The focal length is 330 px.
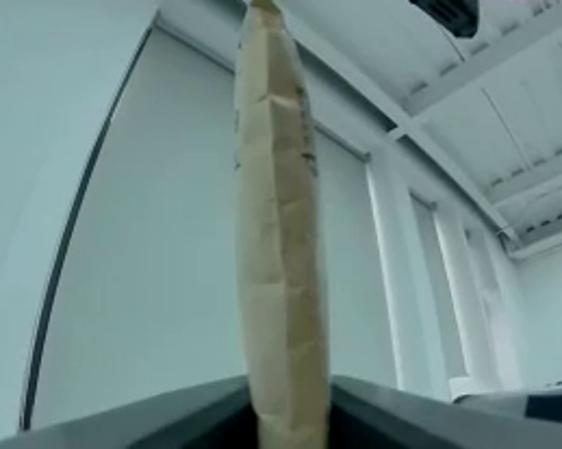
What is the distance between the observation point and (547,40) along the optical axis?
4.829ft

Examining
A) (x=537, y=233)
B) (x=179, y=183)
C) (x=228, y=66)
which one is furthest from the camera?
(x=537, y=233)

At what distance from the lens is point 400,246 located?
180.3 centimetres

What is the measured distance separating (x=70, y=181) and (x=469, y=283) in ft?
8.759

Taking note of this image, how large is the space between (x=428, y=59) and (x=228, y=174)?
1549 millimetres

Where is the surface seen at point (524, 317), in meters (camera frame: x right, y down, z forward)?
(2.934, 1.158, 3.354)

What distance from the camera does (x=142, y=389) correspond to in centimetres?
77.0

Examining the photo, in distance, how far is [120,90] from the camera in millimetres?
1052

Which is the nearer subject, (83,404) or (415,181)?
(83,404)

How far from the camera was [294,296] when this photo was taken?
3.19 inches

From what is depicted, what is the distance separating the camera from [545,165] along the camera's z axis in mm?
2714

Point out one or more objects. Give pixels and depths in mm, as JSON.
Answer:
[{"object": "pouch", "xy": [281, 289], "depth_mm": 81}]

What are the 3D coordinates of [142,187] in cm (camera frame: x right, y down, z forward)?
(-44.0, -11.5, 99.0)

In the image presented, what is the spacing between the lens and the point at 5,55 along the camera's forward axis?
0.649m

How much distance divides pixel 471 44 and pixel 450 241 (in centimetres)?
156.9

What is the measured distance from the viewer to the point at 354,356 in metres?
1.376

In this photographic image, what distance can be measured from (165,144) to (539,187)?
11.430ft

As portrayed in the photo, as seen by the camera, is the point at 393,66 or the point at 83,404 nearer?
the point at 83,404
